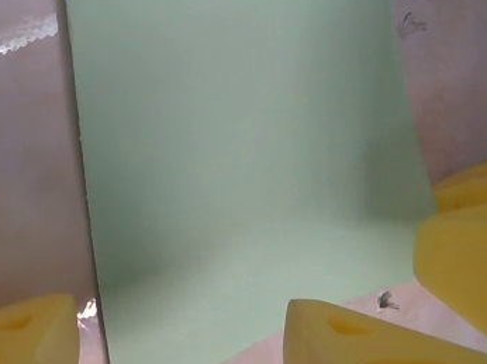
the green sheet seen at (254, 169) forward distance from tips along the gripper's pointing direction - 1.6 inches
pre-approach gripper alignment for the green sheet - 0.6 inches to the right, 0.3 inches up
